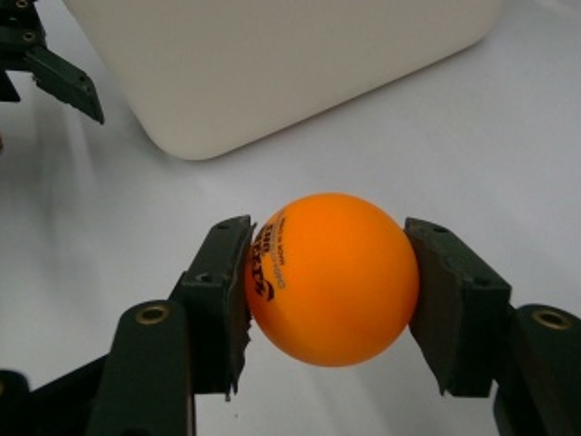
1. the depth at the surface at 98,75?
A: 15.5 centimeters B: 30.3 centimeters
B
2. the depth at the surface at 137,213?
A: 46.7 centimeters B: 22.9 centimeters C: 11.2 centimeters
B
3. the depth at the surface at 454,217?
A: 30.9 centimeters B: 46.6 centimeters C: 20.5 centimeters D: 13.6 centimeters
C
